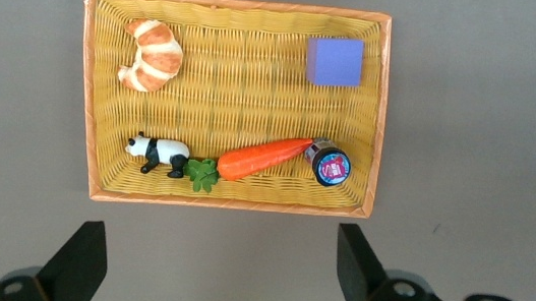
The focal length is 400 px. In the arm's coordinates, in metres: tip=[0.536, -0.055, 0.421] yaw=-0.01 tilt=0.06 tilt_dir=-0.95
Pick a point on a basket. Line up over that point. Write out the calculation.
Basket: at (241, 93)
Where the gripper would land: (229, 102)
Error right in the picture ≈ 0.017 m
Error up in the picture ≈ 0.013 m
Picture right, in the arm's axes = (cos(yaw), sin(yaw)) = (cos(-0.01), sin(-0.01)) = (1.000, -0.010)
Picture up, in the arm's axes = (-sin(yaw), cos(yaw)) = (0.010, 1.000)
Move = error right * picture right + error up * picture up = 0.017 * (1.000, -0.010) + 0.013 * (0.010, 1.000) = (0.017, 0.013) m
Target = tip + move = (0.536, -0.055) + (0.017, 0.013) = (0.553, -0.042) m
Distance to move = sqrt(0.017^2 + 0.013^2) = 0.021 m
Already lined up (within 0.02 m)? 0.021 >= 0.02, so no
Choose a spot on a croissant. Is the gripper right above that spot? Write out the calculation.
Croissant: at (158, 57)
Where the gripper would land: (229, 102)
Error right in the picture ≈ -0.093 m
Error up in the picture ≈ 0.069 m
Picture right, in the arm's axes = (cos(yaw), sin(yaw)) = (cos(-0.01), sin(-0.01)) = (1.000, -0.010)
Picture up, in the arm's axes = (-sin(yaw), cos(yaw)) = (0.010, 1.000)
Move = error right * picture right + error up * picture up = -0.093 * (1.000, -0.010) + 0.069 * (0.010, 1.000) = (-0.092, 0.070) m
Target = tip + move = (0.536, -0.055) + (-0.092, 0.070) = (0.444, 0.015) m
Distance to move = sqrt((-0.092)^2 + 0.070^2) = 0.116 m
Lined up (within 0.02 m)? 0.116 >= 0.02, so no
